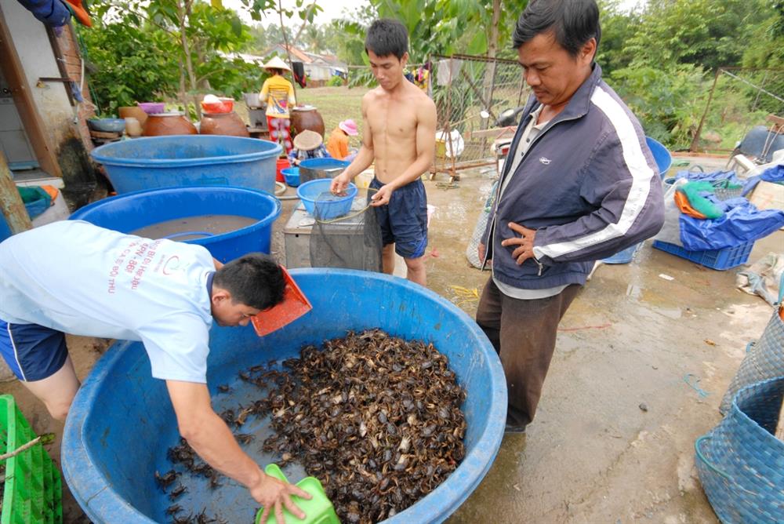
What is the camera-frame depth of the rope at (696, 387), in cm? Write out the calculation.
Edges: (685, 375), (707, 396)
Physical size across the line of sight ≈ 23.2 cm
Apparent size = √((707 - 685)² + (396 - 375)²) = 30 px
Focal length ≈ 360 px
Distance from the camera = focal length × physical size / apparent size = 360 × 23.2 / 30 = 278.4 cm
